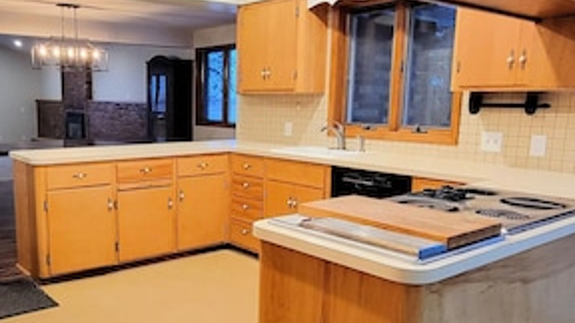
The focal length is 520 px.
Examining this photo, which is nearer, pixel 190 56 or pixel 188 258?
pixel 188 258

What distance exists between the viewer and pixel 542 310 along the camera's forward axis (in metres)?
1.87

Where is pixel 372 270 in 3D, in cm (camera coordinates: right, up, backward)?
(20, -28, -137)

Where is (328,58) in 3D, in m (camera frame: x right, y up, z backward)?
(0.28, 0.81, -4.22)

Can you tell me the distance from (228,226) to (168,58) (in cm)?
407

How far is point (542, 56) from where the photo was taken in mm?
2620

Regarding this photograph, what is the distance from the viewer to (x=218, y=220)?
14.0 feet

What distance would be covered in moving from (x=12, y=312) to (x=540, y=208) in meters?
2.77

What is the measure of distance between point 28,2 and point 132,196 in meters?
3.00

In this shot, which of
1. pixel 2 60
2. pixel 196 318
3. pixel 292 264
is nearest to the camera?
pixel 292 264

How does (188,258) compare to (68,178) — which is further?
(188,258)

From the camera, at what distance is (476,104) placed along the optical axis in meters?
3.34

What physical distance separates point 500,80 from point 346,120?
1588 millimetres

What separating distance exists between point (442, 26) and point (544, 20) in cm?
114

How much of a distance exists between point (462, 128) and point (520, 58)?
31.9 inches

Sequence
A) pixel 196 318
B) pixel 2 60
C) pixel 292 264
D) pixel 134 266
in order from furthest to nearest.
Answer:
pixel 2 60 → pixel 134 266 → pixel 196 318 → pixel 292 264

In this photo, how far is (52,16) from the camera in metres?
5.98

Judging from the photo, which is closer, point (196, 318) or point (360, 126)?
point (196, 318)

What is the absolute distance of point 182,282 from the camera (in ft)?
11.6

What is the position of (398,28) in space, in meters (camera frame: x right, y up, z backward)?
(0.73, 0.92, -3.83)

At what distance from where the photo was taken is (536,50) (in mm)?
2646

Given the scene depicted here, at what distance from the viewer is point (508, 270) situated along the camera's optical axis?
166cm

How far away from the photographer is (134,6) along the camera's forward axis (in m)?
5.43
